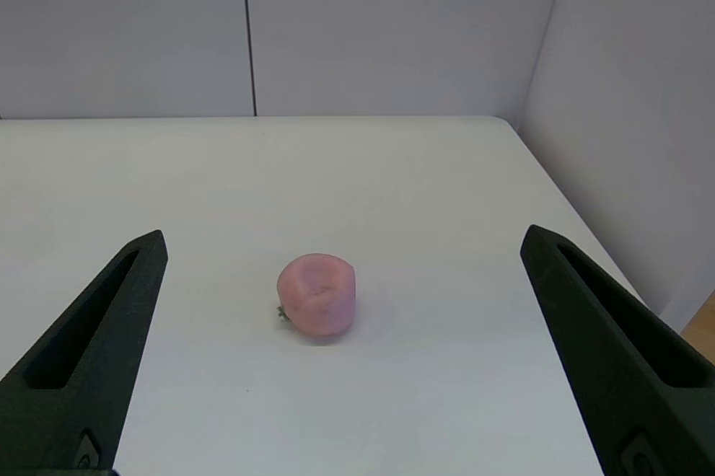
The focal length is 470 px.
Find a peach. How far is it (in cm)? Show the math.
Location: (317, 291)
Edges: (316, 254), (316, 336)
Size in the image = 336 - 254 = 82 px
Physical size ~ 6.3 cm
Distance = focal length * physical size / size in the image = 470 * 6.3 / 82 = 36.1 cm
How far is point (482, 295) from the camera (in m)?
0.398
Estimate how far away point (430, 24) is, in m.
0.617
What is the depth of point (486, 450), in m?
0.291
